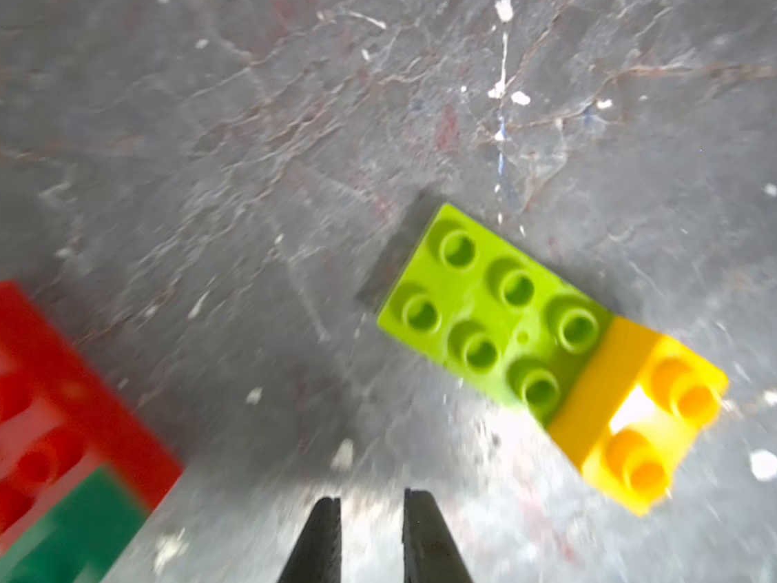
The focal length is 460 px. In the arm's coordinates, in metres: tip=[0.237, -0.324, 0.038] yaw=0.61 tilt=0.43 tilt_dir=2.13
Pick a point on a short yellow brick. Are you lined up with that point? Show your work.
Short yellow brick: pixel (636, 415)
Spot straight below the gripper: (370, 470)
Error right in the image ≈ 0.051 m
Error up in the image ≈ 0.024 m
Image right, in the arm's axes = (cos(yaw), sin(yaw)) = (cos(0.61), sin(0.61)) = (0.820, 0.573)
Image up, in the arm's axes = (-sin(yaw), cos(yaw)) = (-0.573, 0.820)
Move = error right × image right + error up × image up = 0.051 × (0.820, 0.573) + 0.024 × (-0.573, 0.820) = (0.028, 0.049) m
Target = tip + move = (0.237, -0.324) + (0.028, 0.049) = (0.265, -0.275) m
Length of the move = √(0.028² + 0.049²) = 0.056 m
Lined up (within 0.02 m)? 0.056 ≥ 0.02, so no
